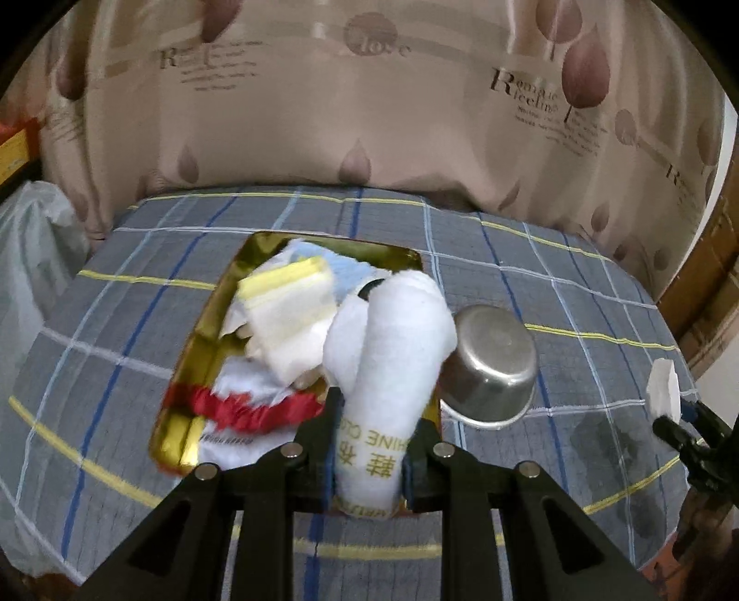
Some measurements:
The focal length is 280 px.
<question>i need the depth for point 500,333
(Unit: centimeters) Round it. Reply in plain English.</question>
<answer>The range from the camera to point 500,333 is 23 cm.</answer>
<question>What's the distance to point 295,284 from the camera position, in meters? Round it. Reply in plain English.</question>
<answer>The estimated depth of point 295,284 from the camera is 0.17 m.</answer>
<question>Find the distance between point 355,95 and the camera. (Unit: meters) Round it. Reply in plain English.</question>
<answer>From the lens, point 355,95 is about 0.31 m away.</answer>
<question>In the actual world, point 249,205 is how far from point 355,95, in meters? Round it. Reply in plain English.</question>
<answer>distance from point 249,205 to point 355,95 is roughly 0.23 m</answer>
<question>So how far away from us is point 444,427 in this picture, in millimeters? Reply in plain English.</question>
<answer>The distance from the camera to point 444,427 is 209 mm.</answer>
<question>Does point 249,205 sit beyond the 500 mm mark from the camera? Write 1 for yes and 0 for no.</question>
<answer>0</answer>
